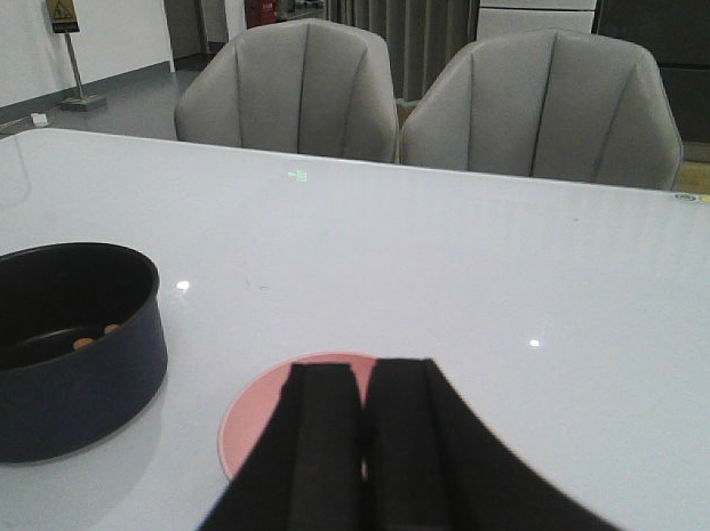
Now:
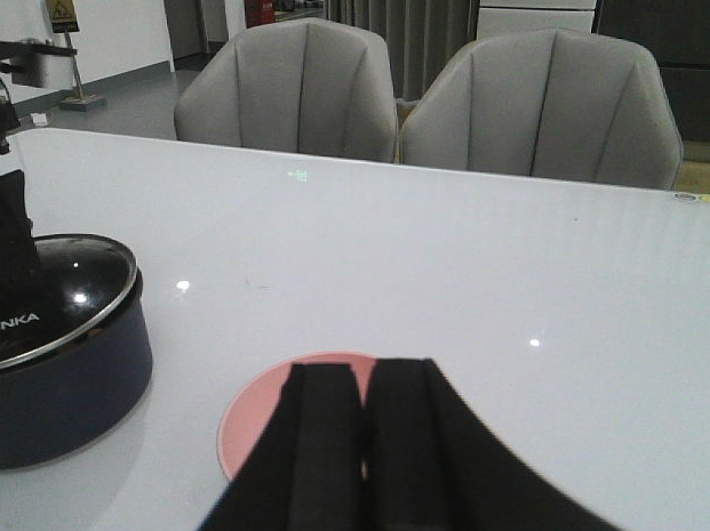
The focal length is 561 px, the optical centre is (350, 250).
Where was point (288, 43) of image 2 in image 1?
[289, 44]
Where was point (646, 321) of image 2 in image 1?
[646, 321]
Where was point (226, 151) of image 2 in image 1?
[227, 151]
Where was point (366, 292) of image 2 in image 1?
[366, 293]
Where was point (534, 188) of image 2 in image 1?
[534, 189]
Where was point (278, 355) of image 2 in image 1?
[279, 355]
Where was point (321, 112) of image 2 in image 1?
[322, 112]
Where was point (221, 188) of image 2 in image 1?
[221, 189]
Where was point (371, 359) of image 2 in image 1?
[371, 359]
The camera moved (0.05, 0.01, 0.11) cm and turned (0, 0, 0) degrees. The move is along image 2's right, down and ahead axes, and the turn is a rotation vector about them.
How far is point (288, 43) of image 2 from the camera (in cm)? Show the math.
Match in image 1: (289, 44)
Lens distortion: small
With the camera's turn undone = (289, 44) rotated by (0, 0, 0) degrees = (289, 44)
Parallax in x = 289 - 288 = 1 px, too small to triangulate
Depth: about 121.4 cm
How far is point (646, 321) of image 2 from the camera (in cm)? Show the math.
Match in image 1: (646, 321)
Lens distortion: small
With the camera's turn undone = (646, 321) rotated by (0, 0, 0) degrees = (646, 321)
Parallax in x = 646 - 646 = 0 px, too small to triangulate
Depth: about 52.8 cm
